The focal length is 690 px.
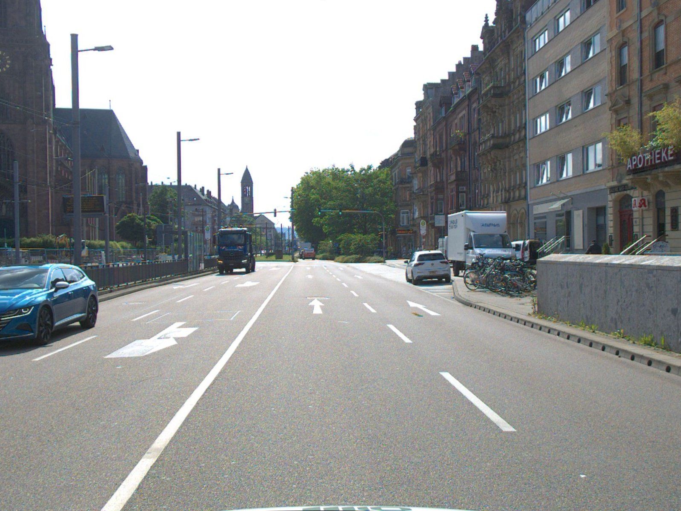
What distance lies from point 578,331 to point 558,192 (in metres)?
34.0

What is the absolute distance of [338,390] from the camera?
7957mm

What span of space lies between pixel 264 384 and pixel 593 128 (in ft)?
118

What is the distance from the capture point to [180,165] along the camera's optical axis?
44.9m

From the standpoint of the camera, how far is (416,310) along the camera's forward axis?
63.6 ft

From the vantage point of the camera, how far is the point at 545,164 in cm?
4722

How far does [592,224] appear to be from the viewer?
41495 millimetres

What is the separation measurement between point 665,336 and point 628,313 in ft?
4.13

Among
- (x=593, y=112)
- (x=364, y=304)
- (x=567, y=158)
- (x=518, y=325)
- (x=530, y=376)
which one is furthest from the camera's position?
(x=567, y=158)

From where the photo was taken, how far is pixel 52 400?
25.3ft

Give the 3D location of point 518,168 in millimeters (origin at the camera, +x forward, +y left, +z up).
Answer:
(52808, -13531, 6329)

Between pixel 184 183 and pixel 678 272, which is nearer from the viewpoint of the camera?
pixel 678 272

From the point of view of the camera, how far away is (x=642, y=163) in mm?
31718

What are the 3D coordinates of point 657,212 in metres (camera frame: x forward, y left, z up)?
(32.73, -14.87, 1.91)

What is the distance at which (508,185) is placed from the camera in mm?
55855

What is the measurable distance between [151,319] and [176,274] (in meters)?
24.7

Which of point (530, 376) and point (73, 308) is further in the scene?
point (73, 308)

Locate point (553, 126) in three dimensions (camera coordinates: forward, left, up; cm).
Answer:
(4634, -1422, 819)

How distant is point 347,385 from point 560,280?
26.6ft

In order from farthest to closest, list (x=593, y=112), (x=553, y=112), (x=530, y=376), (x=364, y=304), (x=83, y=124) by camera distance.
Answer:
(x=553, y=112)
(x=593, y=112)
(x=83, y=124)
(x=364, y=304)
(x=530, y=376)

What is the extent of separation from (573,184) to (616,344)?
3342 centimetres

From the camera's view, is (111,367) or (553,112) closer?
(111,367)

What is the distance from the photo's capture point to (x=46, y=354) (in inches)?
449
